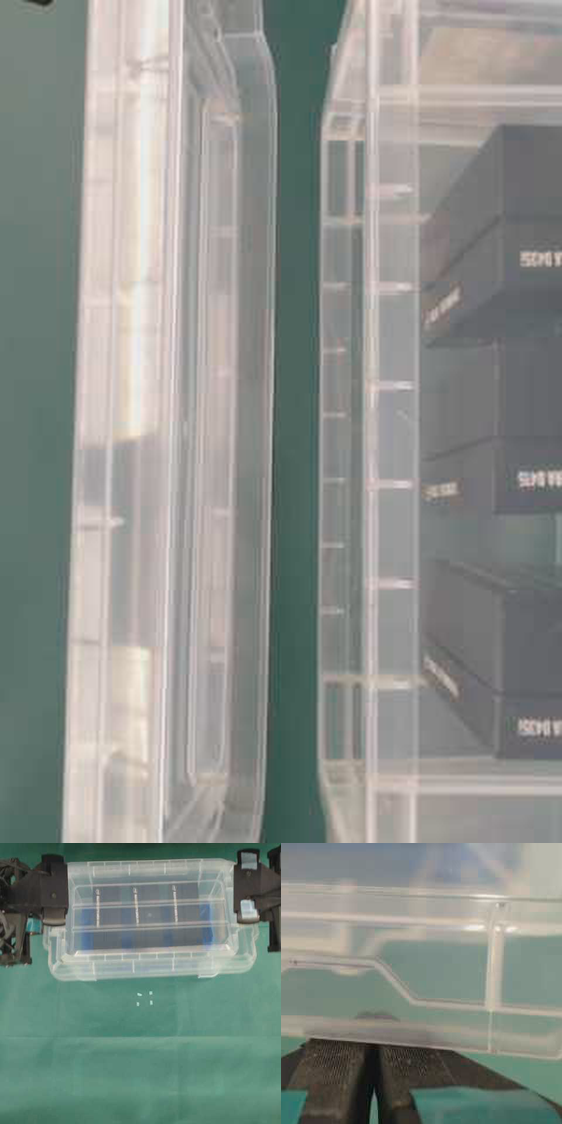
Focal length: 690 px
[request] Need depth of the point at column 408, row 1043 from the camera.
Options: 9.7 inches | 20.1 inches | 41.5 inches | 4.7 inches
[reply] 4.7 inches
[request] Distance of the point at column 403, row 1043 from the lens?
Options: 4.7 inches | 1.2 inches | 2.4 inches
[reply] 4.7 inches
[request] Does the point at column 310, row 1027 appear deeper in the image than the point at column 533, row 1082?
Options: No | Yes
[reply] No
[request] What distance separates the point at column 408, row 1043 from the point at column 310, row 1027?
[reply] 0.7 inches
[request] Report the depth value at the point at column 397, row 1076.
Options: 2.1 inches | 4.2 inches
[reply] 4.2 inches
[request] Find the distance between the point at column 403, row 1043 and the point at column 533, row 1082.
Options: 19.6 inches | 9.9 inches
[reply] 9.9 inches
